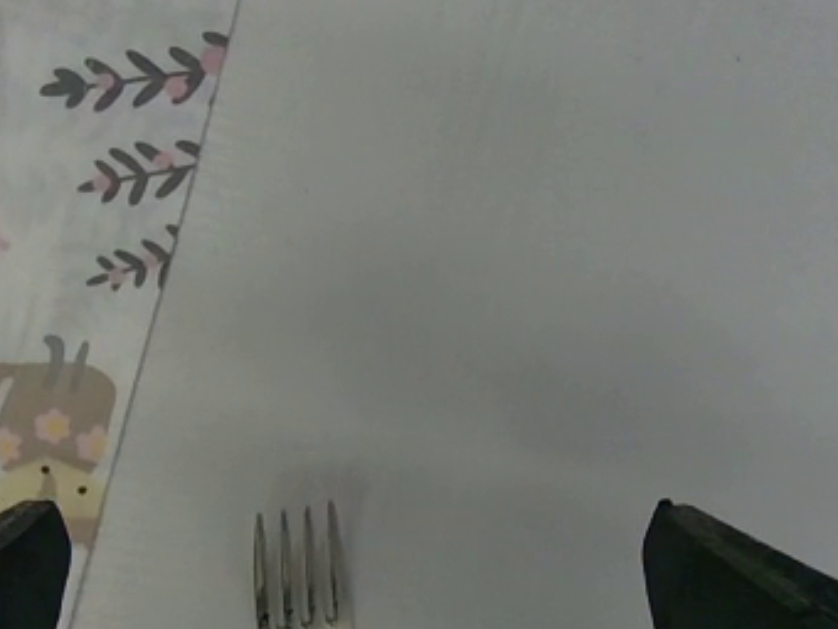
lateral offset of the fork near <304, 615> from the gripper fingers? 13 mm left
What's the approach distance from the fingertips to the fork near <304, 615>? Approximately 47 mm
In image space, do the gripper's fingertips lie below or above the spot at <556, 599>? Above
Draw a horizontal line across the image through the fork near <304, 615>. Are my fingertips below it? No
